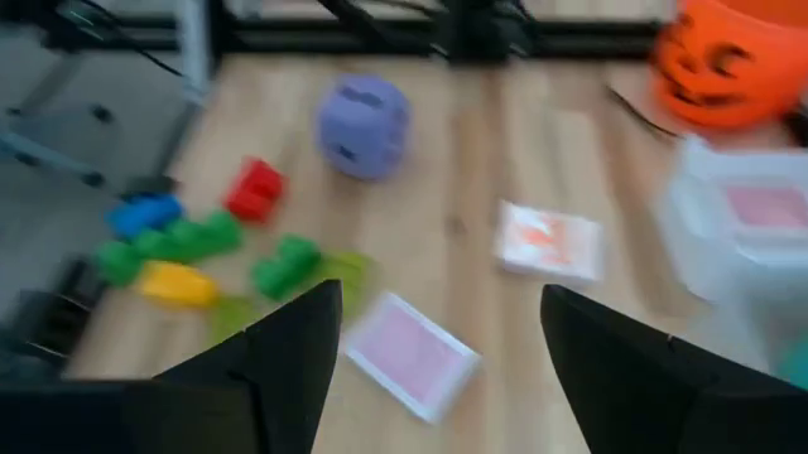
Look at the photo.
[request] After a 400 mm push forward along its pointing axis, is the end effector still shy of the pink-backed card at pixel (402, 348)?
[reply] No.
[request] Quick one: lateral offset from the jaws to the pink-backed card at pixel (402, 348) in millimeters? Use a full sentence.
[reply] The off-center distance of the pink-backed card at pixel (402, 348) from the gripper centerline is 12 mm left.
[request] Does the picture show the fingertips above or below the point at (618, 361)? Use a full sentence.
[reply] The fingertips appear above the point at (618, 361) in the picture.
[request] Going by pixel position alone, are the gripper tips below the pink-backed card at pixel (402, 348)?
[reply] No.
